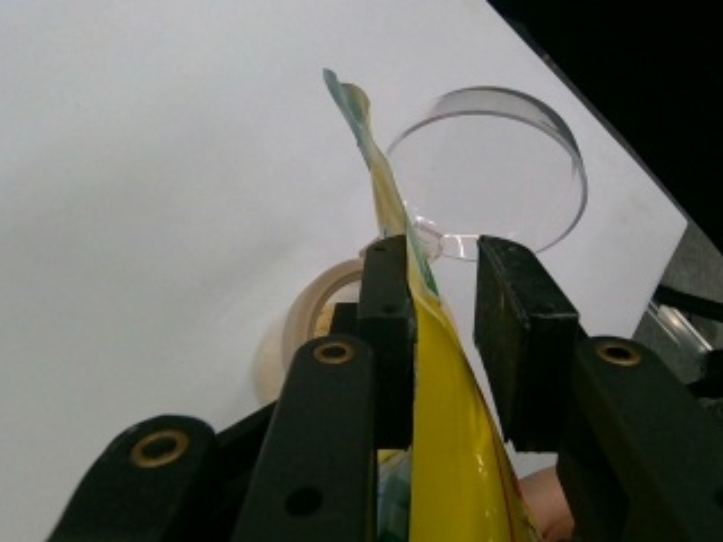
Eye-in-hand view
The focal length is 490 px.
the spot at (389, 376) camera range:
83 mm
the spot at (703, 348) observed depth:
1313 mm
depth reading for the spot at (701, 256):
1407 mm
depth reading for the spot at (41, 385):
244 mm
nearer to lens (the spot at (12, 326) / the spot at (599, 177)):
the spot at (12, 326)
